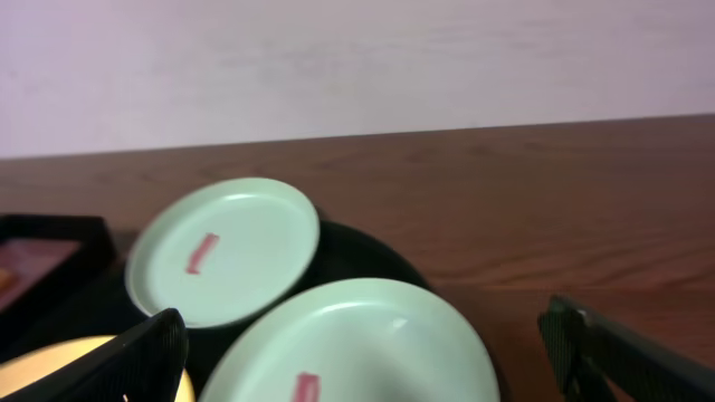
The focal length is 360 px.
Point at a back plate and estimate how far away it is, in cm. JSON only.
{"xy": [225, 251], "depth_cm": 36.7}
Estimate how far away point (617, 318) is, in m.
0.269
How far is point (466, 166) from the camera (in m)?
0.486
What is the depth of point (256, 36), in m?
0.550
